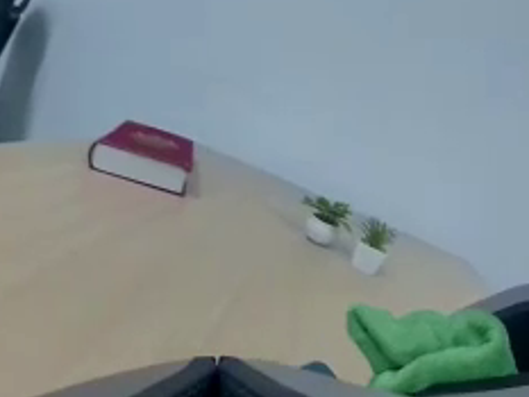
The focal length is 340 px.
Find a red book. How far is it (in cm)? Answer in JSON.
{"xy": [141, 157], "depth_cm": 57.1}
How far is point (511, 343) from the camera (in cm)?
14.5
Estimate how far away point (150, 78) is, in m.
1.242
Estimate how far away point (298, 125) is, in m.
1.090
